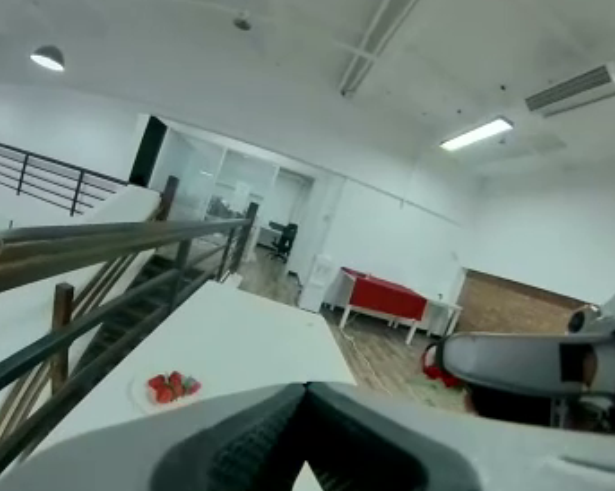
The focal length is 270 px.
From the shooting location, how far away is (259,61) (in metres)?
3.786

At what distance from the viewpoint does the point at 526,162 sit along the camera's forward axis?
3.416 m

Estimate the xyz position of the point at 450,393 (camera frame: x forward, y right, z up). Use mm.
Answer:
(2498, 1555, -1591)

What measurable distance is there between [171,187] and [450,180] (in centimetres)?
470.5

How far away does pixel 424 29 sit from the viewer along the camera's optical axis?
7.339 ft

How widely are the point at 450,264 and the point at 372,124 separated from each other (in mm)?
2794

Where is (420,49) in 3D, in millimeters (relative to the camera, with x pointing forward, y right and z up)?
(2550, 1268, 2218)

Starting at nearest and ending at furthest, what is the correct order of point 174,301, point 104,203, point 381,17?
point 174,301
point 381,17
point 104,203

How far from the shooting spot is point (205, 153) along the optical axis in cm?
575.0

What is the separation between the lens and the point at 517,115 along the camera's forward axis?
9.092 ft

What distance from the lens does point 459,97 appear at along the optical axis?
3048 millimetres

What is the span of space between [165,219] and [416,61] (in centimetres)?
422.6

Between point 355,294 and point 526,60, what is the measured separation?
10.924ft

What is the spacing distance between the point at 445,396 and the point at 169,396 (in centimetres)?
290.1

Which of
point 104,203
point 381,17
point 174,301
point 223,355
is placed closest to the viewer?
point 223,355

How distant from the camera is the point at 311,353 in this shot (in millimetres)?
876

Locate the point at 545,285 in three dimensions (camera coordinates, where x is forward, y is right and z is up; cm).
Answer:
(281.5, 307.7, -50.0)

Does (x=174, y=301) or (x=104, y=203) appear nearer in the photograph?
(x=174, y=301)

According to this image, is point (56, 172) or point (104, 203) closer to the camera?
point (104, 203)

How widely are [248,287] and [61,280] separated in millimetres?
2524

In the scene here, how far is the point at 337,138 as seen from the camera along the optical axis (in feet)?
13.497

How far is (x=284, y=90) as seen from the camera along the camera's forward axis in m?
3.920
